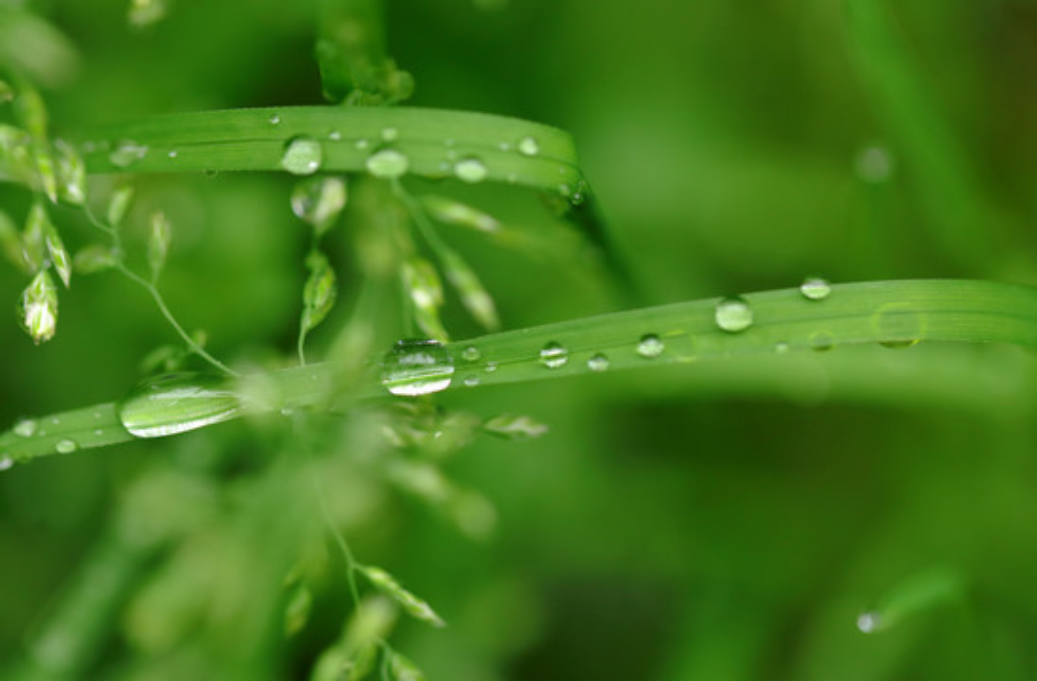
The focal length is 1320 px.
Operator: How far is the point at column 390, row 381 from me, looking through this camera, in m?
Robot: 0.085 m
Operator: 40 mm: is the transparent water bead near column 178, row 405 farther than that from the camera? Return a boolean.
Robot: true
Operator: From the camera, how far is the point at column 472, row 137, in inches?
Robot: 3.4 in
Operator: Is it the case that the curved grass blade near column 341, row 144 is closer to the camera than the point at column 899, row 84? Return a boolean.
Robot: true
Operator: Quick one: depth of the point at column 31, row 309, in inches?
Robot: 3.4 in
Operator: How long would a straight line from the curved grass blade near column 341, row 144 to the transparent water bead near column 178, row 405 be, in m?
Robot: 0.020 m
